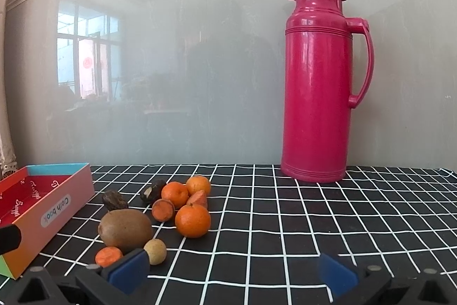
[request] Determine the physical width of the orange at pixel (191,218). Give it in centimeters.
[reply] 4.2 centimeters
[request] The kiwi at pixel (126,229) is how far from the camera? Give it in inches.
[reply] 10.0 inches
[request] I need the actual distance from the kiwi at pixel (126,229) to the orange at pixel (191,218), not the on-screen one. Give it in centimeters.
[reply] 7.6 centimeters
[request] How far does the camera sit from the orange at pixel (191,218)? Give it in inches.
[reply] 11.5 inches
